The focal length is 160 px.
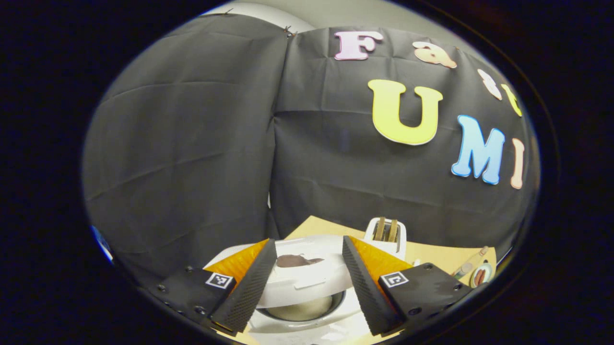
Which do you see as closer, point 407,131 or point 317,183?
point 407,131

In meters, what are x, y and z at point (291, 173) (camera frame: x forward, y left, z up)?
(0.840, 0.092, 0.013)

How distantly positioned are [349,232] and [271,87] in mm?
973

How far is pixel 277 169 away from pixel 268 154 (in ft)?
0.39

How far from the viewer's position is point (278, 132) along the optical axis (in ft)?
2.67

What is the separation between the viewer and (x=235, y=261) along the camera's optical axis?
0.09 meters

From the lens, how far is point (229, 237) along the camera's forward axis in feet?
2.39

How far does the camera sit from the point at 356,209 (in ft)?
2.40

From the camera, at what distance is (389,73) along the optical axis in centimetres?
48.4

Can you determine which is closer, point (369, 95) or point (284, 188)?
point (369, 95)

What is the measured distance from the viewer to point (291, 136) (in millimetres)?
789

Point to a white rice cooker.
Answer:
(307,282)

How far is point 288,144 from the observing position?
80.8 cm

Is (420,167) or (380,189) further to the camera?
(380,189)

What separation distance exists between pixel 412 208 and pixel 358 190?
298mm

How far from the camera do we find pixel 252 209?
81.7 centimetres

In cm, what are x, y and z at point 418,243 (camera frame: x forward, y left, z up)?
(55.0, -55.7, -39.4)

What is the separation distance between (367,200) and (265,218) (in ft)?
2.04
